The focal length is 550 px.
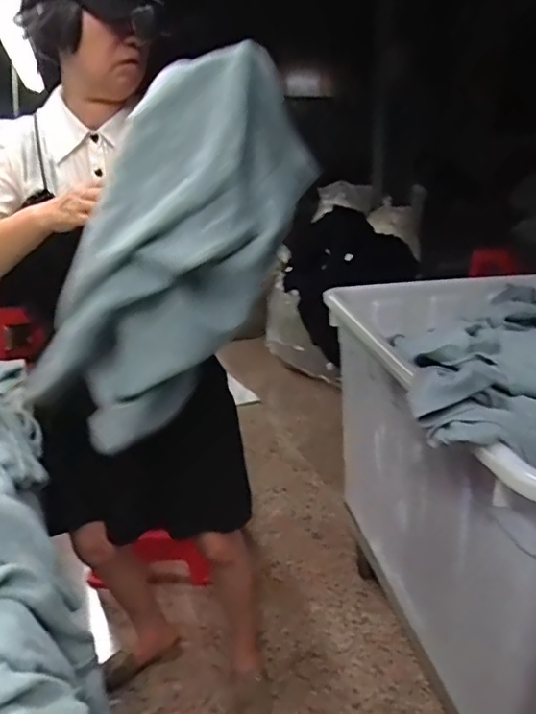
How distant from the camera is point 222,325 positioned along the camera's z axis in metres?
0.719

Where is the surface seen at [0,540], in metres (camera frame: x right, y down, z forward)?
(-0.318, 0.219, 0.655)

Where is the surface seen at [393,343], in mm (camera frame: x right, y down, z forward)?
(330, -37, 1449)

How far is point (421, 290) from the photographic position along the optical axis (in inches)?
57.12

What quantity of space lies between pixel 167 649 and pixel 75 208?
43.01 inches

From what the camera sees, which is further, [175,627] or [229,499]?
[175,627]

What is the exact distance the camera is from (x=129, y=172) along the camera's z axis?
23.84 inches

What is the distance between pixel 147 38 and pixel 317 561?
4.795 feet

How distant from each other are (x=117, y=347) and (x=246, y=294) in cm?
18.4

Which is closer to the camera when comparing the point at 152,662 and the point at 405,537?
the point at 405,537

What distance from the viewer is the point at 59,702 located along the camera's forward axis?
542mm

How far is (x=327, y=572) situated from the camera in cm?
167.9

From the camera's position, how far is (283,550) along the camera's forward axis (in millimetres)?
1736

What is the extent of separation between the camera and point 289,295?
270.7 centimetres

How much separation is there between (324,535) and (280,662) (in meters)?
0.492

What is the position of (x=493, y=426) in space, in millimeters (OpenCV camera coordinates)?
(304, 94, 745)

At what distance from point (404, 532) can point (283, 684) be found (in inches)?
21.39

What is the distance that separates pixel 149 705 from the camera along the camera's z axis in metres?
1.280

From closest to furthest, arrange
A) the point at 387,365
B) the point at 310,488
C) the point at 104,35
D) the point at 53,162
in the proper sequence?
1. the point at 104,35
2. the point at 53,162
3. the point at 387,365
4. the point at 310,488

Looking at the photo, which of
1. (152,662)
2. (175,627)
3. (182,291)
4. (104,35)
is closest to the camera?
(182,291)

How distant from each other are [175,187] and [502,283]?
1.215m

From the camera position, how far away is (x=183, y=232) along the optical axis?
1.990 feet

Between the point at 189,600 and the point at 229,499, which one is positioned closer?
the point at 229,499
